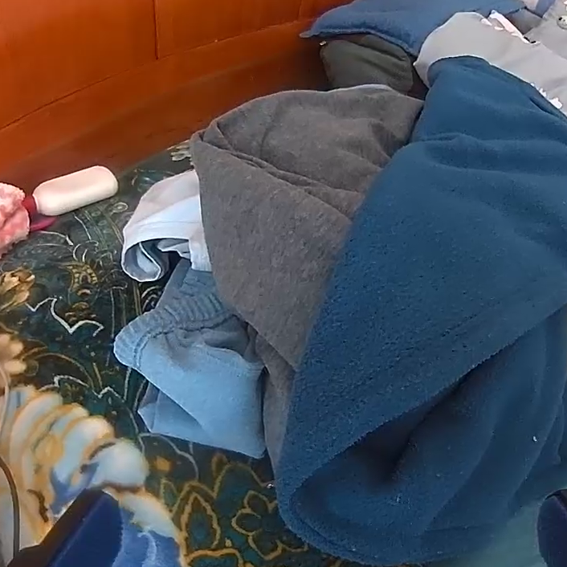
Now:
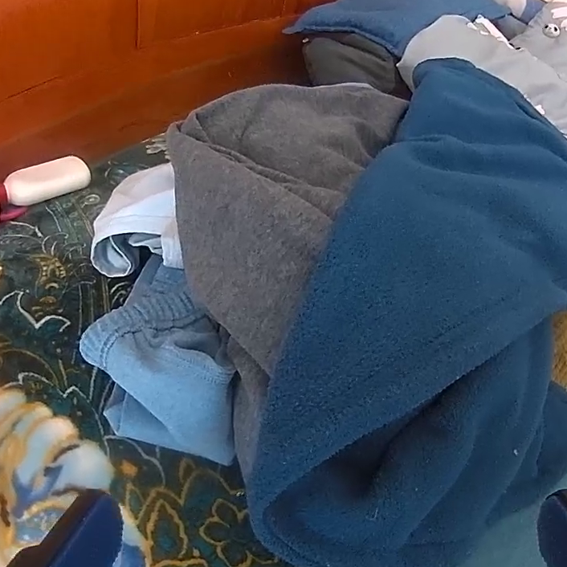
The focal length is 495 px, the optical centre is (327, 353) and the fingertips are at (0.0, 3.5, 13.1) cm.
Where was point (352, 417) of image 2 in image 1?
[374, 405]
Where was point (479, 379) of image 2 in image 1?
[496, 368]
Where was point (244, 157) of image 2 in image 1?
[265, 162]
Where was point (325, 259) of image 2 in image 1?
[345, 258]
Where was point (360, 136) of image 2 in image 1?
[377, 138]
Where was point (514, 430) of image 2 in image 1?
[533, 418]
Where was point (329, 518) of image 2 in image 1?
[355, 504]
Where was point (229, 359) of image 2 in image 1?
[257, 356]
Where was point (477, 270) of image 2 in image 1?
[492, 263]
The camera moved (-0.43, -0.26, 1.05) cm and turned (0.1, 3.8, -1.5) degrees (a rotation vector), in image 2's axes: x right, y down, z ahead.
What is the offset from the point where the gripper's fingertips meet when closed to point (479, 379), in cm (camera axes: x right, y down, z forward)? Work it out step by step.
In image 1: (496, 368)
Lens distortion: too large to triangulate
Depth ≈ 21.2 cm
Right of the camera ≈ 6.7 cm
Down from the camera ≈ 1.2 cm
From the fingertips = (right, down, depth) − fingertips = (6.7, 1.2, 21.2) − (0.0, 3.5, 13.1) = (6.7, -2.3, 8.1) cm
If I closed now, would that point be between the fingertips? no
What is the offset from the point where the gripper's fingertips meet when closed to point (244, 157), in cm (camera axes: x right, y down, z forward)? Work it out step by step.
In image 1: (265, 162)
Lens distortion: too large to triangulate
Depth ≈ 25.2 cm
Right of the camera ≈ -4.5 cm
Down from the camera ≈ -10.7 cm
From the fingertips = (right, down, depth) − fingertips = (-4.5, -10.7, 25.2) − (0.0, 3.5, 13.1) = (-4.5, -14.2, 12.1) cm
If I closed now, would that point be between the fingertips? no
